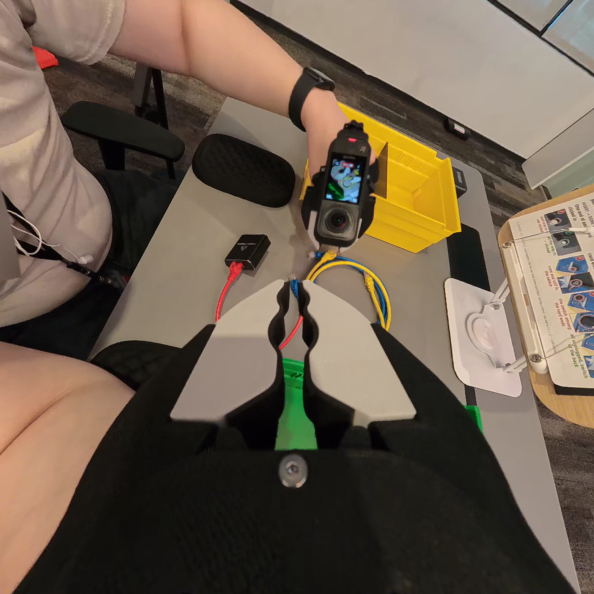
[request] i need the depth for pixel (581, 309)
Measure in millimeters.
[reply] 329
[request] Who's farther from the camera here, pixel (376, 10) or pixel (367, 144)?
[reply] pixel (376, 10)
[request] What's the distance from my viewpoint to pixel (147, 266), in millimeters?
[reply] 357
